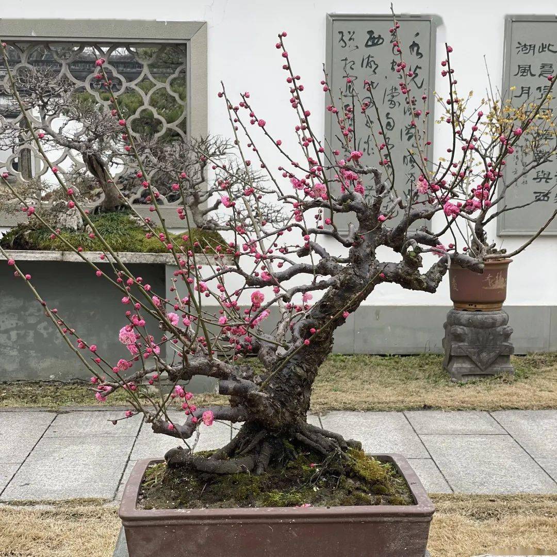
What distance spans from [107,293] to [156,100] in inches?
73.8

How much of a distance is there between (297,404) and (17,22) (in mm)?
5023

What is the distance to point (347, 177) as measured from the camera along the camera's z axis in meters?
2.88

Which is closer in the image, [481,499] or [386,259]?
[481,499]

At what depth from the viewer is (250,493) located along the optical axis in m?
2.68

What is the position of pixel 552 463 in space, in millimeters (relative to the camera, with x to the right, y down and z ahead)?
(1700, 1152, 4598)

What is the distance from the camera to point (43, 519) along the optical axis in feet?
12.5

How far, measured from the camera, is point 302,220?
2.95m

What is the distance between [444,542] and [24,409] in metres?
3.47

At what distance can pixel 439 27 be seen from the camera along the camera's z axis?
669cm

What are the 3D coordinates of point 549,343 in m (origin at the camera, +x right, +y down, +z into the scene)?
(2.60, 0.63, 7.10)

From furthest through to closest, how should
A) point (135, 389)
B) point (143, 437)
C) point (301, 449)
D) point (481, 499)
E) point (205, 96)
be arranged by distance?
point (205, 96) > point (143, 437) > point (481, 499) > point (301, 449) > point (135, 389)

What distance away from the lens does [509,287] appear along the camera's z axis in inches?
277

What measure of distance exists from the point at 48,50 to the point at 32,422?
11.0 ft

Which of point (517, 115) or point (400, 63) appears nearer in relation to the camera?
point (400, 63)

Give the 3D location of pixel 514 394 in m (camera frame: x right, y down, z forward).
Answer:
(1.89, 0.93, 5.93)

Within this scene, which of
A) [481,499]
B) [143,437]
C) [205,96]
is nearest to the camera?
[481,499]

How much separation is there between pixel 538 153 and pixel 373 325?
6.98ft

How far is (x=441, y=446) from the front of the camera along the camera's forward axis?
4.89 m

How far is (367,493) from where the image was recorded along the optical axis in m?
2.75

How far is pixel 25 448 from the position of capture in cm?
486

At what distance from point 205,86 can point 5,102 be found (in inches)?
70.2

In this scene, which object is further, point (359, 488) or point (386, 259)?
point (386, 259)
